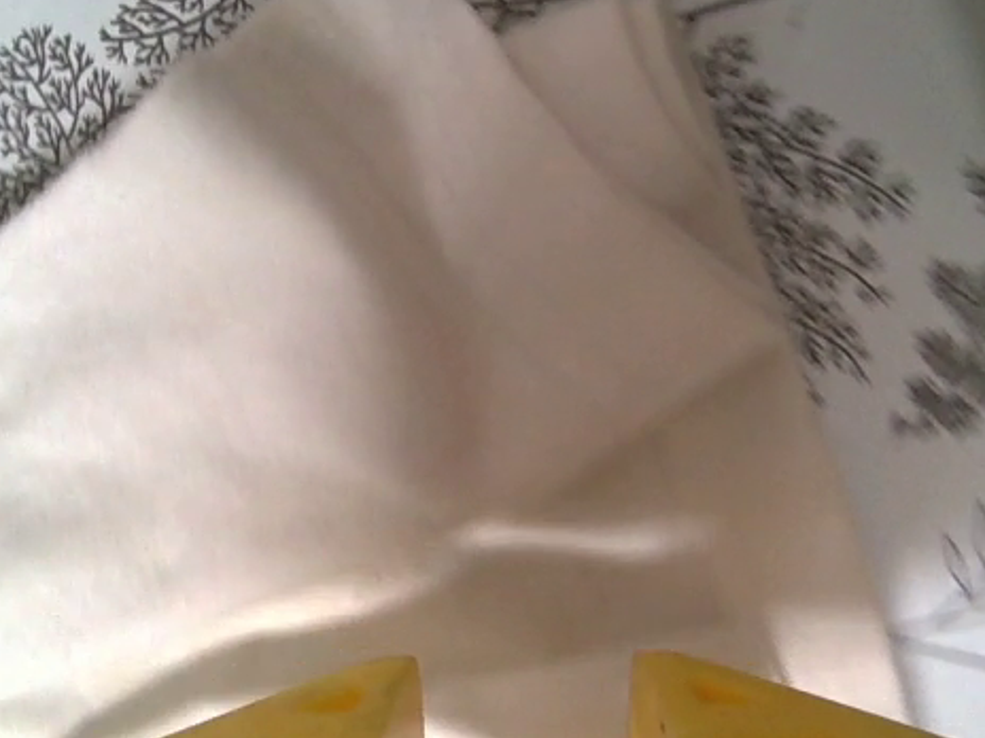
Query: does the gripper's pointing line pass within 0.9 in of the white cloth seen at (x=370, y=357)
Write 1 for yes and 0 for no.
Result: 0
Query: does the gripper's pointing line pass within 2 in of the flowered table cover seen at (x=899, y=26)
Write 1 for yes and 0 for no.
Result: 0
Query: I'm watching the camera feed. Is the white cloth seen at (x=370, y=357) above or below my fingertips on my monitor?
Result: above
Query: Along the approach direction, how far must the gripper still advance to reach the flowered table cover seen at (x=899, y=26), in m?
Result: 0.035 m
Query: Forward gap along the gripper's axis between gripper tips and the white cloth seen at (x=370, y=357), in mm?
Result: 33 mm
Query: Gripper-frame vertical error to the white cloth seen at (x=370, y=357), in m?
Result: 0.027 m up
